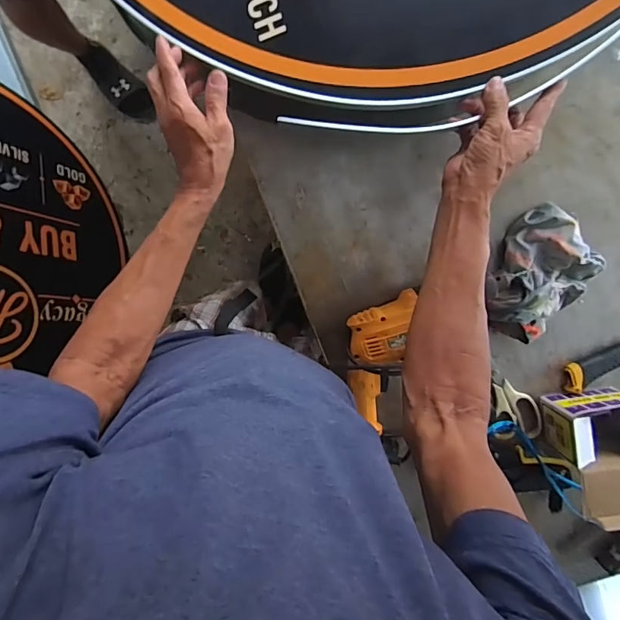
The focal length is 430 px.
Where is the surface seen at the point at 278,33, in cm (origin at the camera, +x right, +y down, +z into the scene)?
(-3.6, -30.5, 45.2)

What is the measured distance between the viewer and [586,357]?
69.9 cm

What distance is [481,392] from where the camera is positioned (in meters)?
0.445

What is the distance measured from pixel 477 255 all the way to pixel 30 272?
105.3cm

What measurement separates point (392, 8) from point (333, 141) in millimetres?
180

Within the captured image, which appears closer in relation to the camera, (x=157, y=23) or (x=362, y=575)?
(x=362, y=575)

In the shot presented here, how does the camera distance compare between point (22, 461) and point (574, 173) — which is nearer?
point (22, 461)

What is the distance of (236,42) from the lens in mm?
447

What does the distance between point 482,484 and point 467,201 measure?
0.901 feet

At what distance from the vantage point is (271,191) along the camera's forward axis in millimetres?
630

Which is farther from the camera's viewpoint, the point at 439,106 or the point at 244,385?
the point at 439,106

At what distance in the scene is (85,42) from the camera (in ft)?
3.658

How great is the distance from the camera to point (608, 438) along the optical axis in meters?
0.678

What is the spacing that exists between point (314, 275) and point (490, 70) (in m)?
0.339

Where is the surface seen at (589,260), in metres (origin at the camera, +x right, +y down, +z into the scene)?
(0.387, -0.072, 0.631)

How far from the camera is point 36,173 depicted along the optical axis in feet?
3.585

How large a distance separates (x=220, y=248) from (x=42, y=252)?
0.516 m

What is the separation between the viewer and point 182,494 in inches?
9.37

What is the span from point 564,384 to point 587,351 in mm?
61

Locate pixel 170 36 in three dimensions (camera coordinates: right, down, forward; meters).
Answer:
(-0.153, -0.298, 0.436)

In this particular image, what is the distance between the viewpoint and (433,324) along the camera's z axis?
0.458m

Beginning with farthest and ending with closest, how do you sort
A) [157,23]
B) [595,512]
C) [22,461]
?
[595,512]
[157,23]
[22,461]

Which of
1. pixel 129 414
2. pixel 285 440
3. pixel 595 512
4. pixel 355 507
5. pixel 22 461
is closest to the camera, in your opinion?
pixel 22 461
